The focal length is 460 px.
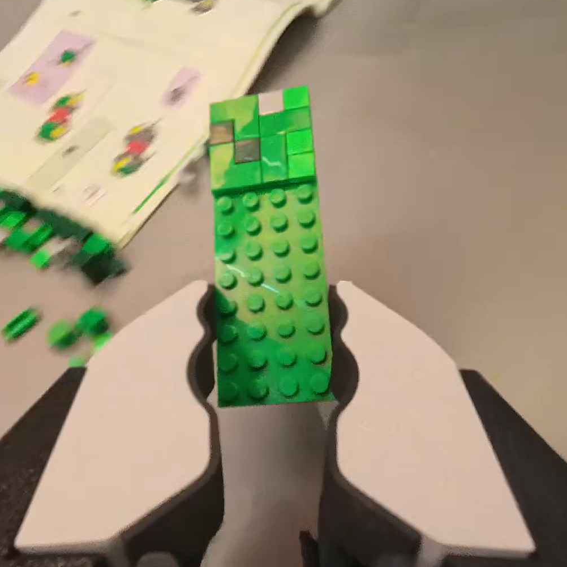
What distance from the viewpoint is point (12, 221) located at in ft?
0.75

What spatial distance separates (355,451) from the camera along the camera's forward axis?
74 mm

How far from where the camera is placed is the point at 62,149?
25.7 centimetres

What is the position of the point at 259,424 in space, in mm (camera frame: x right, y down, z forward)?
(-9, 54, 168)

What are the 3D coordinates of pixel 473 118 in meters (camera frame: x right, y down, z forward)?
(0.095, -0.081, 0.239)

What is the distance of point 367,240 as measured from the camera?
20.7 cm

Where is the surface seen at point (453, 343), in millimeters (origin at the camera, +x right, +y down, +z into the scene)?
(66, 25, 178)

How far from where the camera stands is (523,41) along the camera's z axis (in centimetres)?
26.5

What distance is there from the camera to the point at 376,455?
7.3cm

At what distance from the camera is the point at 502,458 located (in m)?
0.07

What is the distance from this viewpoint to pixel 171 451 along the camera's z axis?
0.239 ft

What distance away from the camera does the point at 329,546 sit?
0.14 meters
